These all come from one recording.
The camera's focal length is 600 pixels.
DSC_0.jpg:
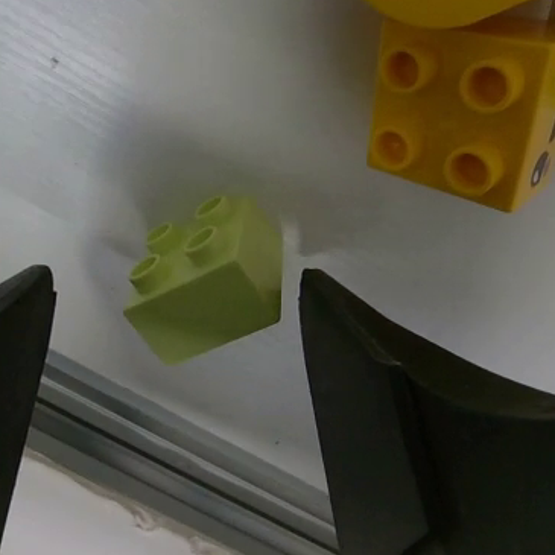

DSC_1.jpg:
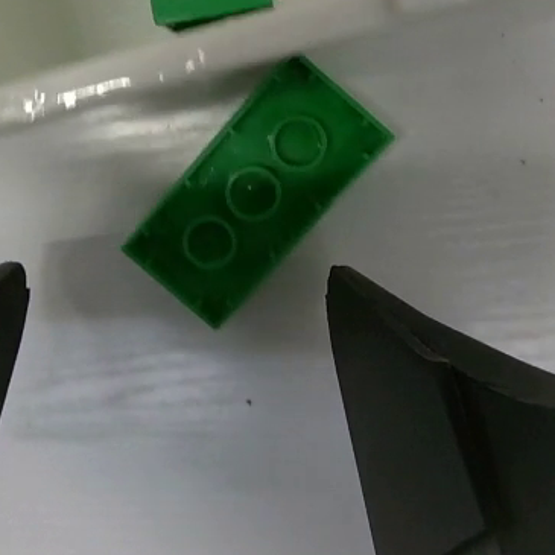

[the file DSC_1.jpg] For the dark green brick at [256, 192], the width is 0.031 metres.
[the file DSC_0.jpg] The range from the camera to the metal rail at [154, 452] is 0.203 metres.
